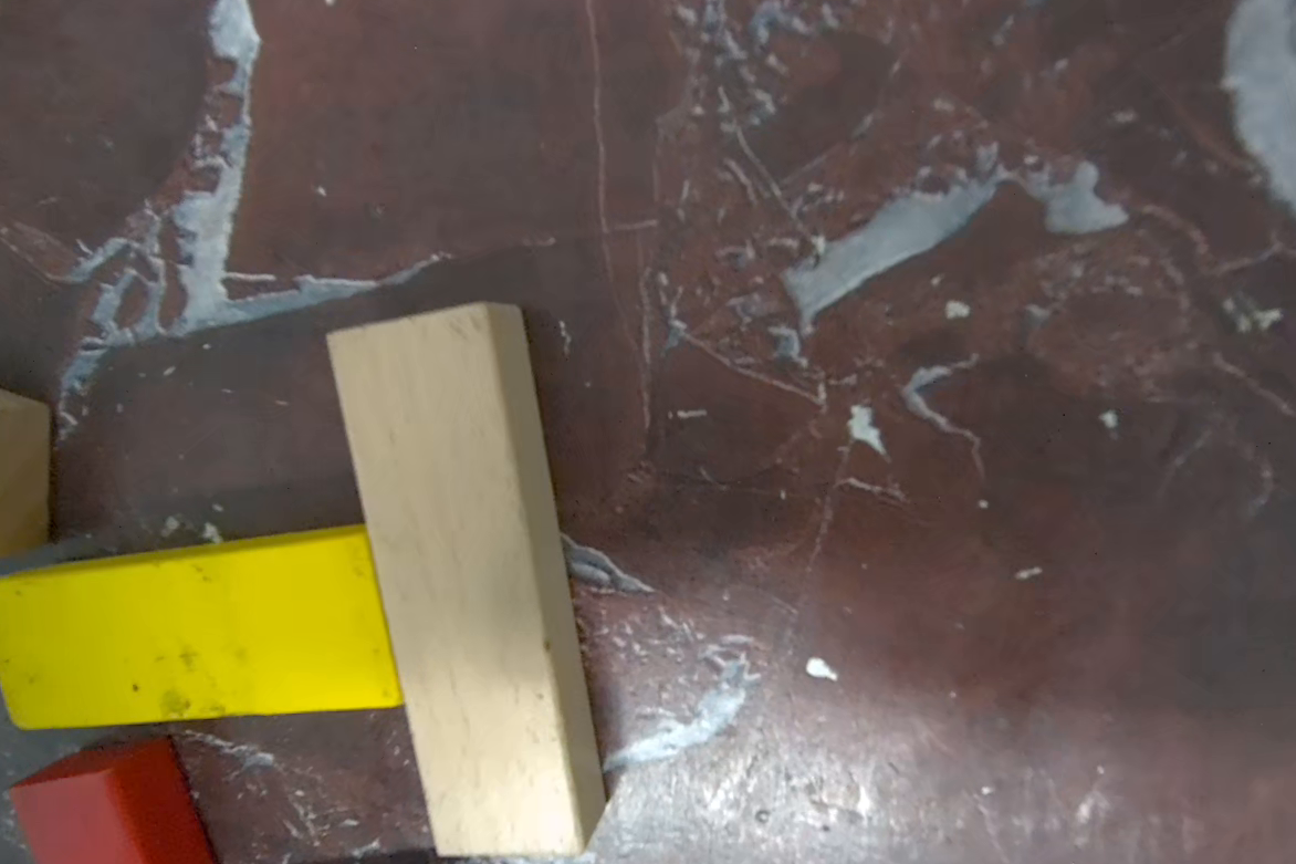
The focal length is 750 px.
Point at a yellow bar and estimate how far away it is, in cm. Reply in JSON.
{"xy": [219, 628], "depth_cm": 13.9}
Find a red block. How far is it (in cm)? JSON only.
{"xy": [108, 813], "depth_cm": 15.3}
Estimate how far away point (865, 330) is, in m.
0.120
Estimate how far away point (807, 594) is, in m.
0.130
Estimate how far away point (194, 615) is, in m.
0.140
